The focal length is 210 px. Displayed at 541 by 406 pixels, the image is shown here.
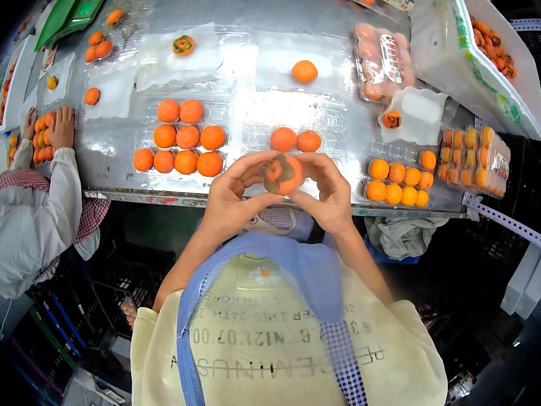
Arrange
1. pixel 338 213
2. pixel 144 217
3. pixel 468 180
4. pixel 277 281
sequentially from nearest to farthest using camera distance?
pixel 277 281
pixel 338 213
pixel 468 180
pixel 144 217

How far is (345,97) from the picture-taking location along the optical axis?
15.98 inches

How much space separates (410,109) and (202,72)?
0.471 m

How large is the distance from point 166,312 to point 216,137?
315 mm

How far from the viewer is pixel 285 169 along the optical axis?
0.761ft

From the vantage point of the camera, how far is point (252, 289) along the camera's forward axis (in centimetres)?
21.9

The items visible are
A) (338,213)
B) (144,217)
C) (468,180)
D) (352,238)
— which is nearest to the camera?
(338,213)

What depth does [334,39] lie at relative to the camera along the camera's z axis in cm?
34.7

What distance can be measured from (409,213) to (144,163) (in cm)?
66.4

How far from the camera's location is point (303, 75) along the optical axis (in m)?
0.357

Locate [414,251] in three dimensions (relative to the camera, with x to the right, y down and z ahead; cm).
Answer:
(89.2, 30.7, 105.2)

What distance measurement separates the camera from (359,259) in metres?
0.300

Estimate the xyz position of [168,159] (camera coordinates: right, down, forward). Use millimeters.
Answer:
(-210, -88, 385)

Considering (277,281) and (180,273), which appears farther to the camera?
(180,273)

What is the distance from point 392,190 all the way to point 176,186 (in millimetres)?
502

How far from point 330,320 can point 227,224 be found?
0.520ft

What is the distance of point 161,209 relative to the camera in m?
1.082

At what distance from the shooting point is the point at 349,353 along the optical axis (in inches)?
5.61

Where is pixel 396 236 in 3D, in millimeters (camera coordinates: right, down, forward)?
(635, 170, 905)

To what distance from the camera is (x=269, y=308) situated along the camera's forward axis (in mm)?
197

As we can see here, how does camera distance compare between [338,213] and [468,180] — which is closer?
[338,213]

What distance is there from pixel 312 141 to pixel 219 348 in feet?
1.248

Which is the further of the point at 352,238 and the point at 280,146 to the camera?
the point at 280,146
